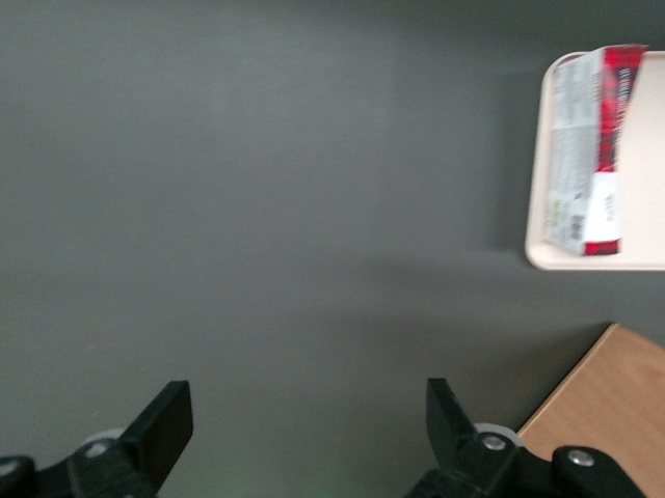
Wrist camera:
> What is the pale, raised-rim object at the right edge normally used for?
Holding or carrying items
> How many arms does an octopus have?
An octopus has eight arms.
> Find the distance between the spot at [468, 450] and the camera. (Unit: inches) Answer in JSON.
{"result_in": 4.0}
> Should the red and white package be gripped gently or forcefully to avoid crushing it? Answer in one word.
Gently
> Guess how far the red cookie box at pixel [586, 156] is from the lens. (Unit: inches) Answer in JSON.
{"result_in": 16.7}
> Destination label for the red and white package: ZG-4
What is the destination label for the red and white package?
ZG-4
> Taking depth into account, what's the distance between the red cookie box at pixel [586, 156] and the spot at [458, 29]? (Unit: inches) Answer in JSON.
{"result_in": 8.2}
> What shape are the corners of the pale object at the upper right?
Its visible corners are rounded.
